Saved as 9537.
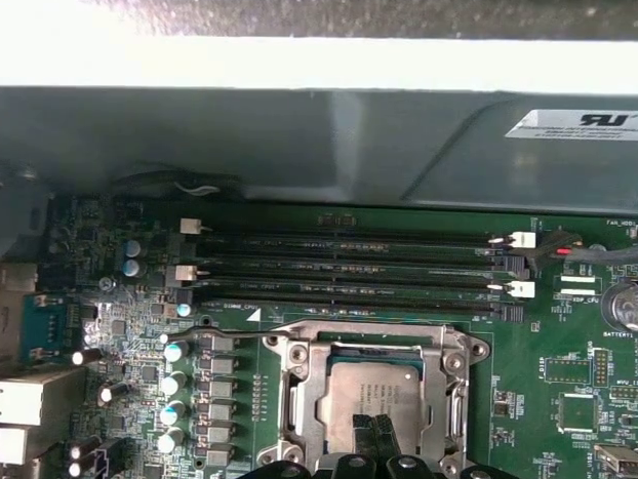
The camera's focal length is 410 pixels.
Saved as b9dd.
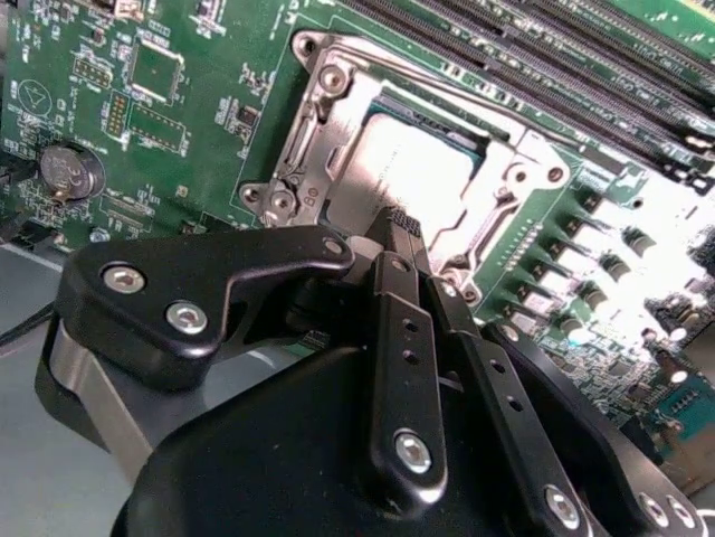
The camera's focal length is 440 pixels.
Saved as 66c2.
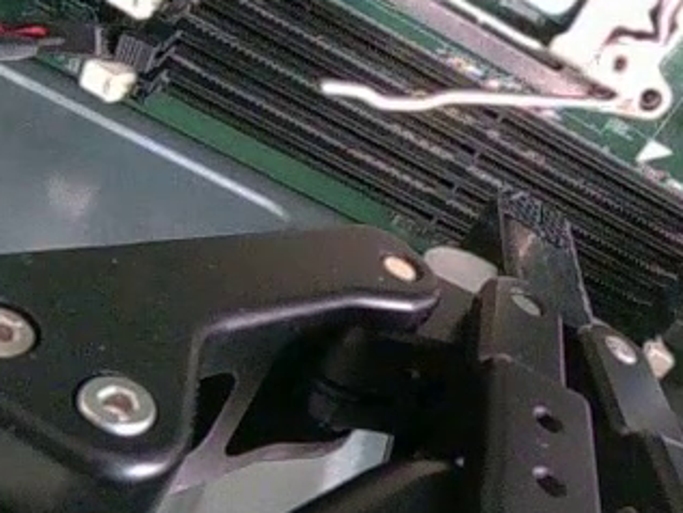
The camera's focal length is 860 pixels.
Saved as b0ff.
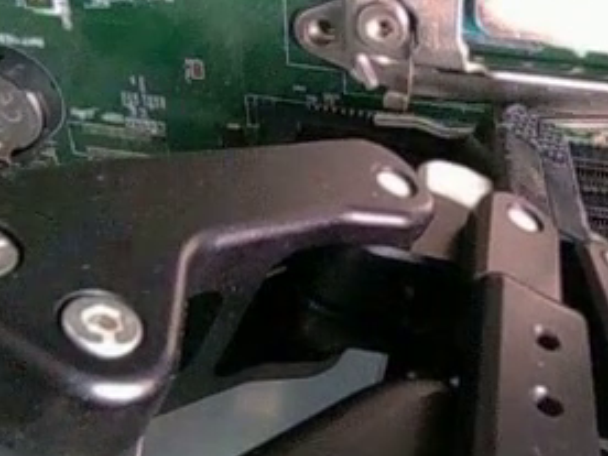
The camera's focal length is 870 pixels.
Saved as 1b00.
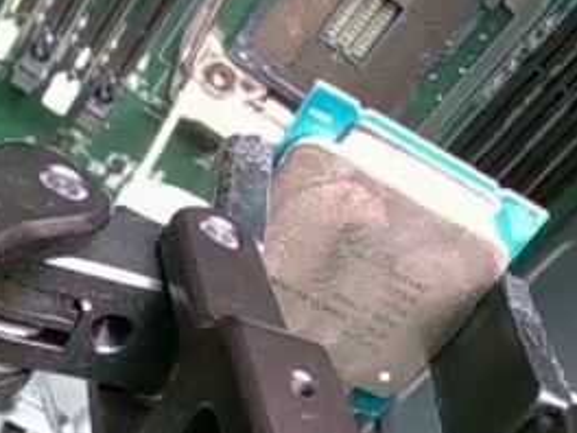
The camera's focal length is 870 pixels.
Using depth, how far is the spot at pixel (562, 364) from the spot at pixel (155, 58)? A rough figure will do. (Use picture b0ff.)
4 inches
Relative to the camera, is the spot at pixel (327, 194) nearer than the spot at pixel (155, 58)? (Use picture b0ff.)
yes
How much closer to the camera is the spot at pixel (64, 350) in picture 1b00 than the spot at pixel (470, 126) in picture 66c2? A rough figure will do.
4 inches
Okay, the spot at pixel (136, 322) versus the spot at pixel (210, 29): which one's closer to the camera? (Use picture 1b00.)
the spot at pixel (136, 322)
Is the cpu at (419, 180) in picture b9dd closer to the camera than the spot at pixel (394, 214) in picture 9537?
yes
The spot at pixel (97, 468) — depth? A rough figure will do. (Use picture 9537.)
7 inches
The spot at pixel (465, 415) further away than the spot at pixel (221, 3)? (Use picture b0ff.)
no
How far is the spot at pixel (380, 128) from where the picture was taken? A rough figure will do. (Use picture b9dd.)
6 inches
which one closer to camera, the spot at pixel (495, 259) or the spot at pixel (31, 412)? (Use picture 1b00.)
the spot at pixel (495, 259)
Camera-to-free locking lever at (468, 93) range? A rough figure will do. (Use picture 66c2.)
6 inches
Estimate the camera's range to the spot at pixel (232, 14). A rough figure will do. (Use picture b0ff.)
6 inches
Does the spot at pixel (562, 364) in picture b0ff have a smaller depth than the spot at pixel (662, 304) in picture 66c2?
yes
